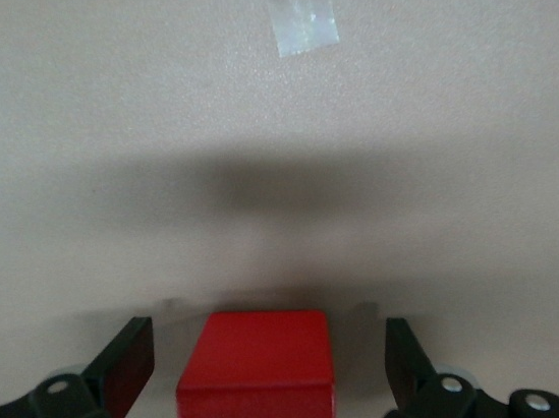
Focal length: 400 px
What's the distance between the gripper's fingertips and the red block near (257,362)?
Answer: 3.2 cm
